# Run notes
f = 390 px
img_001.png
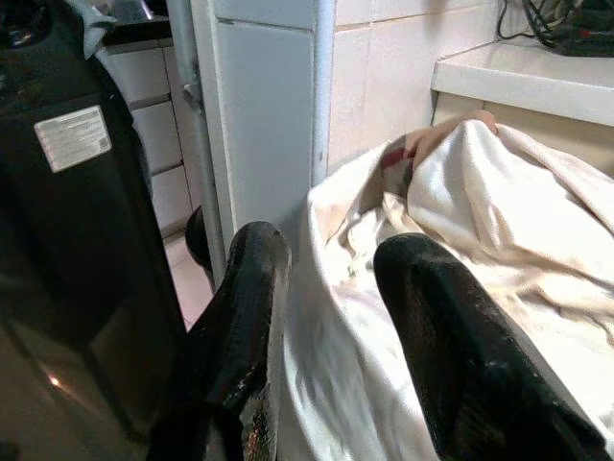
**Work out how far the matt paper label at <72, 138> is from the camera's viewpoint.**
around 14.6 inches

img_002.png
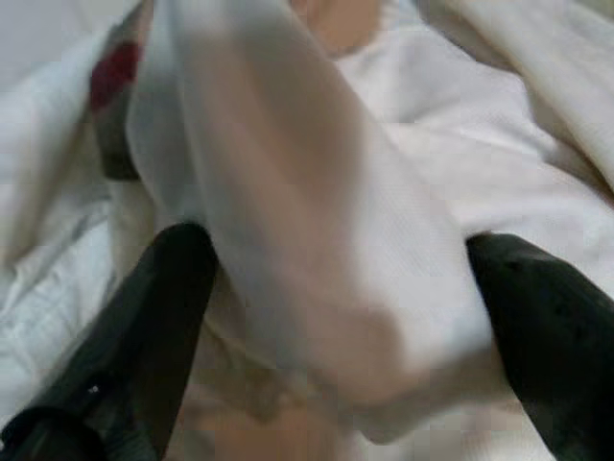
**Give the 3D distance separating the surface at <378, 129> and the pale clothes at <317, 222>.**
around 0.9 inches

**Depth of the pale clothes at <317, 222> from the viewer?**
around 3.0 inches

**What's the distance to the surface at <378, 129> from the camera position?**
around 3.1 inches

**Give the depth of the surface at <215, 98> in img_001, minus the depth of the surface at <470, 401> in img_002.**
12.4 inches

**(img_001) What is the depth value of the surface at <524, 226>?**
around 10.0 inches

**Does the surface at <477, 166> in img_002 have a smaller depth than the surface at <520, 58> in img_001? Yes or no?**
yes

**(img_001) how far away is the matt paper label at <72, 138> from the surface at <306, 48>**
around 9.5 inches

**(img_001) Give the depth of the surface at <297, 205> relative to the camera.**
around 15.5 inches

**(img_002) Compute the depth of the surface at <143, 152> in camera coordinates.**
around 3.7 inches

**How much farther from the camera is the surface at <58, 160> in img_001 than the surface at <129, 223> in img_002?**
9.7 inches

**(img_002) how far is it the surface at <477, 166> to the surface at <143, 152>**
around 3.3 inches

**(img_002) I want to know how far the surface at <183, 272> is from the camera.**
around 3.0 inches

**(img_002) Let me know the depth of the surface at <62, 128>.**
around 4.6 inches

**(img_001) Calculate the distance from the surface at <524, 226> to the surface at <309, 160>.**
around 7.4 inches

